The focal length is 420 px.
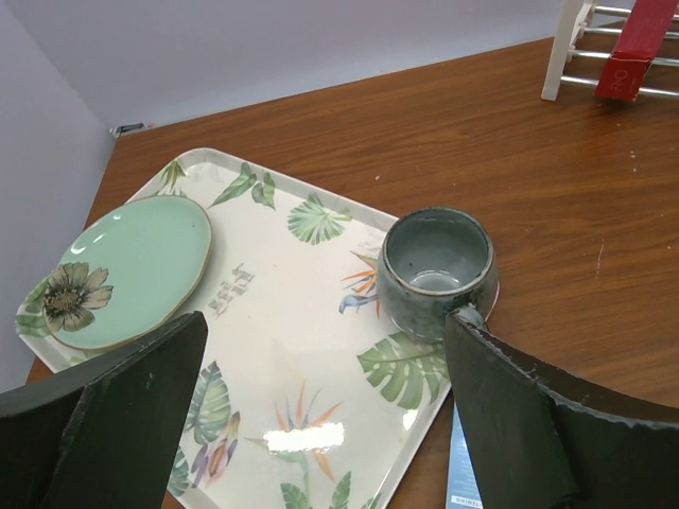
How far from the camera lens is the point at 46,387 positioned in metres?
0.08

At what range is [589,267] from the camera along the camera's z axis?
14.57 inches

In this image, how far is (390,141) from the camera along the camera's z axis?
0.52 metres

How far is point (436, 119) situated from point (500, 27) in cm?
20.6

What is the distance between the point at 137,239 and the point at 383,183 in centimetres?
29.6

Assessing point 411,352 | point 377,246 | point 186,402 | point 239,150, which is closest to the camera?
point 186,402

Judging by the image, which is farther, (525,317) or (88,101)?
(88,101)

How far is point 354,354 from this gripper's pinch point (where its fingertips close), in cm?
22.1

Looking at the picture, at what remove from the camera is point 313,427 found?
333 mm

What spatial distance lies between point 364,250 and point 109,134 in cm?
53.3

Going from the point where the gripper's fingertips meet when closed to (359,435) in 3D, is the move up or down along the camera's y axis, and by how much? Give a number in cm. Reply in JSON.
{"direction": "down", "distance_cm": 11.5}

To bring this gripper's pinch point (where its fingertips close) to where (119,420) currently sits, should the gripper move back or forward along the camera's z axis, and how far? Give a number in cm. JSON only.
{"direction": "back", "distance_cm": 5.7}

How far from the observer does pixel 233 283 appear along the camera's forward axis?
1.405ft

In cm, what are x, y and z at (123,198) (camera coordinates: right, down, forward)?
(-30.2, -8.0, 55.7)

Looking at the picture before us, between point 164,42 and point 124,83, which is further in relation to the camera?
point 124,83

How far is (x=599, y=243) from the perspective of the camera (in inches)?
15.01

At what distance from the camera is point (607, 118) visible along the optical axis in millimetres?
469

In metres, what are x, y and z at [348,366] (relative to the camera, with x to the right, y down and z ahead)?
(0.002, 0.093, 0.356)

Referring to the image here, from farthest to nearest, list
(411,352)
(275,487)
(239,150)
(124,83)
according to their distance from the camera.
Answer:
(124,83) → (239,150) → (411,352) → (275,487)

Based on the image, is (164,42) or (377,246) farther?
(164,42)

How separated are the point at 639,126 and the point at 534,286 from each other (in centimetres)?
24.5

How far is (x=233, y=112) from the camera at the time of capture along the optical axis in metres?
0.62

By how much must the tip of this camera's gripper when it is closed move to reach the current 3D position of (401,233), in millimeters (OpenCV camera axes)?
(53, -44, 184)

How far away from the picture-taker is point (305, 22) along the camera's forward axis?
1.888 feet

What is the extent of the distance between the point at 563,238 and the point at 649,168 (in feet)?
0.42

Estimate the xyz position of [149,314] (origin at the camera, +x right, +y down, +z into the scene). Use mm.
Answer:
(-200, 57, 417)

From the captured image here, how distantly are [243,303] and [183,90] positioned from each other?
41.5cm
